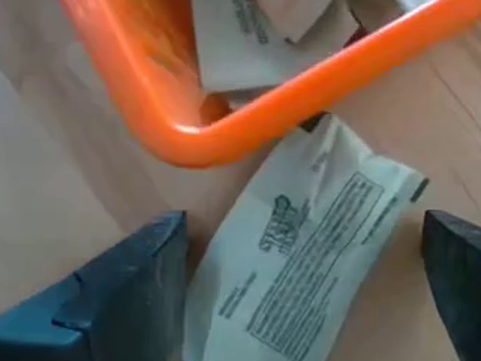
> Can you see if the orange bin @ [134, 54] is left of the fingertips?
Yep
